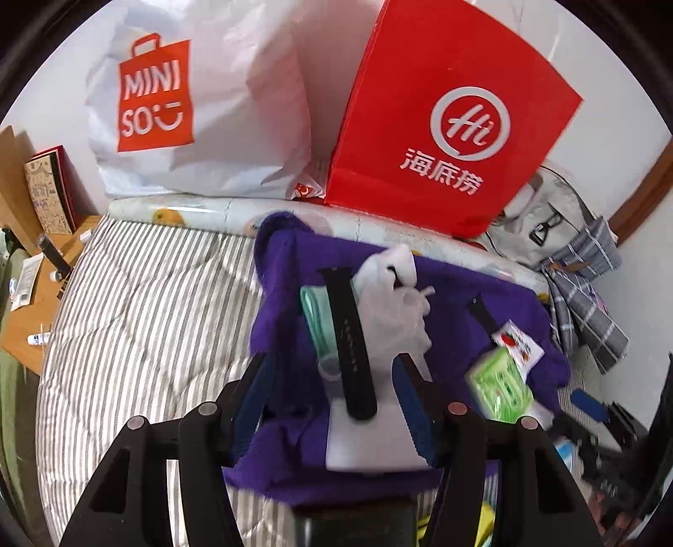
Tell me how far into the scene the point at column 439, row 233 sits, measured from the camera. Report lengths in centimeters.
31.4 centimeters
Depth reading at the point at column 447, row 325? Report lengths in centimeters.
25.3 centimeters
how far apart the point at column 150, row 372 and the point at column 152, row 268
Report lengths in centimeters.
10.1 centimeters
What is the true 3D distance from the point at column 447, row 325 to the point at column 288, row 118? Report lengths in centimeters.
25.4 centimeters
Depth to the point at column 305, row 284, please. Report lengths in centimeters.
22.0 centimeters
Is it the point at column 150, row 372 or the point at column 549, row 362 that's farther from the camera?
The point at column 549, row 362
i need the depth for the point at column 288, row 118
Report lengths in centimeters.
18.7 centimeters
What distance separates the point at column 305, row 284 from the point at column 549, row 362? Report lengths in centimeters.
30.8 centimeters
